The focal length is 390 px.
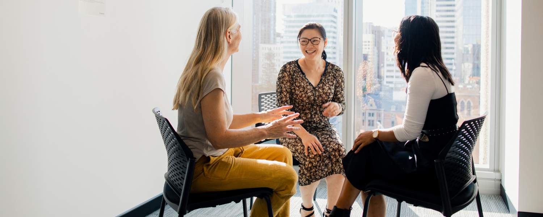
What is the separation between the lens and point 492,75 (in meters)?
3.29

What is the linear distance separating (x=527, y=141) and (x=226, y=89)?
8.24 ft

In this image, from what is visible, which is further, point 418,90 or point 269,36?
point 269,36

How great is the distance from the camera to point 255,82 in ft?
12.9

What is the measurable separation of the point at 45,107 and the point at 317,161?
152cm

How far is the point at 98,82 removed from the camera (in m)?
2.19

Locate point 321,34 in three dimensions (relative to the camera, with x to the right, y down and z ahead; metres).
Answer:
(0.35, -0.51, 2.72)

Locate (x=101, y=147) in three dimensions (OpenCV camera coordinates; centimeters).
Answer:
(-98, 23, 225)

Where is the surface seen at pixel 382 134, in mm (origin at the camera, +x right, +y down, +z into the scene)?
(539, 128, 1900)

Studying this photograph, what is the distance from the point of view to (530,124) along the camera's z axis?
8.14 feet

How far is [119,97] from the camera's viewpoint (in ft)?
7.80

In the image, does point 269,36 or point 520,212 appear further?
point 269,36

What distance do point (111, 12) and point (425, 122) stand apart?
1.83m

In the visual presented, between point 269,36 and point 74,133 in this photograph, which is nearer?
point 74,133

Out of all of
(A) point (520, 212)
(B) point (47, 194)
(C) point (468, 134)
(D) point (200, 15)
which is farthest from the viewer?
(D) point (200, 15)

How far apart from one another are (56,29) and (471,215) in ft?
9.43

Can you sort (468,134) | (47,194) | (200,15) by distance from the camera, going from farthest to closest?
(200,15), (47,194), (468,134)

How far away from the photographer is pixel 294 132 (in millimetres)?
2605

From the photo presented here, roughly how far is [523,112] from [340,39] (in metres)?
1.68

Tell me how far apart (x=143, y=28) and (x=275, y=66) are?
1.57m

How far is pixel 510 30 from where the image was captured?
110 inches

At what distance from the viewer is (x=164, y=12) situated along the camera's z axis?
9.43 ft

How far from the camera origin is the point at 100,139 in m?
2.24
